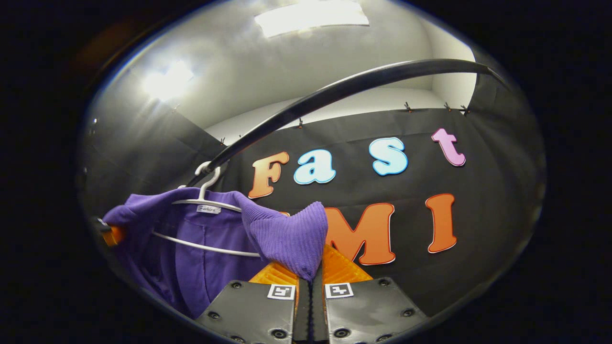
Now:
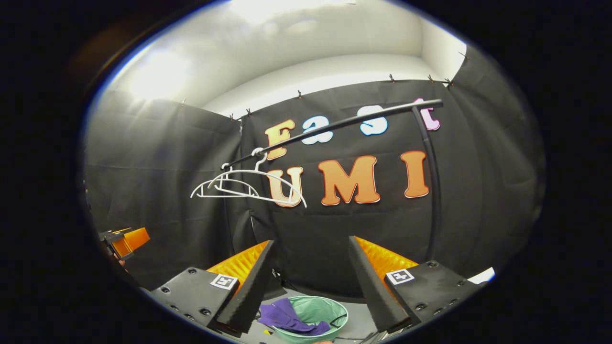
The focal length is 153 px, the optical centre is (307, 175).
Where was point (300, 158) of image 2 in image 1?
[289, 202]
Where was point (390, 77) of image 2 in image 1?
[405, 106]
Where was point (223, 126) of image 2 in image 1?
[209, 148]
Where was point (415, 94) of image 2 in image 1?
[435, 124]
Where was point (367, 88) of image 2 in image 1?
[381, 118]
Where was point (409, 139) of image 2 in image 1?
[435, 179]
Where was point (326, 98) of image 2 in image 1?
[331, 129]
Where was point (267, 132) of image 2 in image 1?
[255, 164]
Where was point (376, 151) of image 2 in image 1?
[393, 197]
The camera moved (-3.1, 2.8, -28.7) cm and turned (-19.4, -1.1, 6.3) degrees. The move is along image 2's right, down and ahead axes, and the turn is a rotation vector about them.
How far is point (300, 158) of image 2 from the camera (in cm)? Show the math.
In image 1: (289, 202)
Lens distortion: small
Corrected for the turn = (289, 202) rotated by (19.4, 1.1, -6.3) degrees = (292, 151)
Parallax in x = 292 − 300 = -8 px, too small to triangulate
Depth by eye ≈ 111.7 cm
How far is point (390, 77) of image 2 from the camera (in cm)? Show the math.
In image 1: (405, 106)
Lens distortion: too large to triangulate
Depth by eye ≈ 90.9 cm
